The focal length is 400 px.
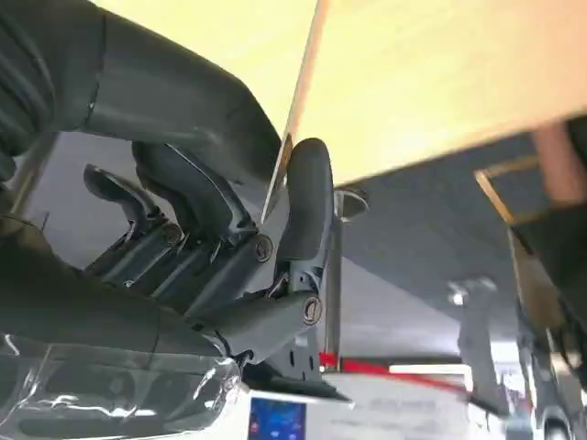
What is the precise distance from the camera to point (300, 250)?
0.13 m

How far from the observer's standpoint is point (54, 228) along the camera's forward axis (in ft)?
8.65

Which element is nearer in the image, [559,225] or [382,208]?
[559,225]

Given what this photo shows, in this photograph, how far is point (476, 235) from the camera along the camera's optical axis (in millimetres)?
2446

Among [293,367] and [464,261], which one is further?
[464,261]

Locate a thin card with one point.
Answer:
(279, 177)

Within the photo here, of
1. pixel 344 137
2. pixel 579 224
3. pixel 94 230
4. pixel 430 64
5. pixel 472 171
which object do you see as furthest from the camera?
pixel 94 230

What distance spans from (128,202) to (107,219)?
257.6 centimetres

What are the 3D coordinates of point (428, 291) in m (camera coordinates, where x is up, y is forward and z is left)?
(-0.614, 3.429, -1.165)

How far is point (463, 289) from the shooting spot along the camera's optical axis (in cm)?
334.4

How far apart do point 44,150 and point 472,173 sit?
1.75 meters

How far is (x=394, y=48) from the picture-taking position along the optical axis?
0.38 meters

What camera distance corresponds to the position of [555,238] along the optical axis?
2.252 ft

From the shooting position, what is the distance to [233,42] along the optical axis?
0.39 m

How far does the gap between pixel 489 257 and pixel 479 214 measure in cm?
65.6

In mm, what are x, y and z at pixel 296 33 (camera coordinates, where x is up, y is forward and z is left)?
(175, 373, -3)

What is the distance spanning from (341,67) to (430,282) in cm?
310.4

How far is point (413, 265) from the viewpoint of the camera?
2.95 metres
